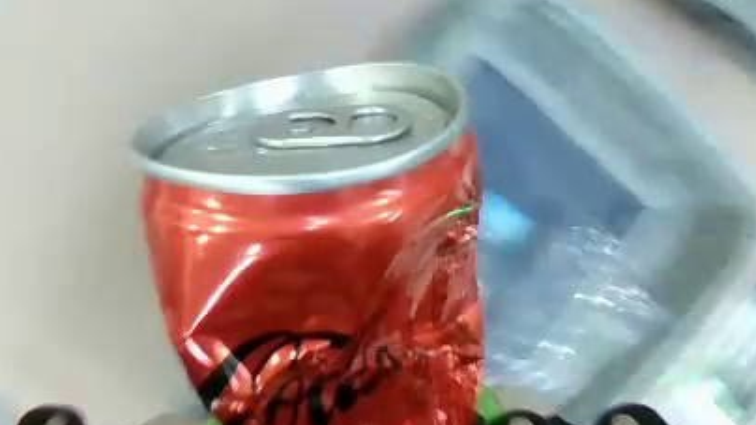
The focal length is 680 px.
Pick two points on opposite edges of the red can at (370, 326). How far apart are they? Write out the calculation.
Physical size ≈ 5.1 cm
Edges: (178, 351), (481, 312)
Size in pixels = √((481 − 178)² + (351 − 312)²) = 305 px
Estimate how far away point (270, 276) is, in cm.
9.6
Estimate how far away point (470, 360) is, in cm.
11.1
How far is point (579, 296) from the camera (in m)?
0.407
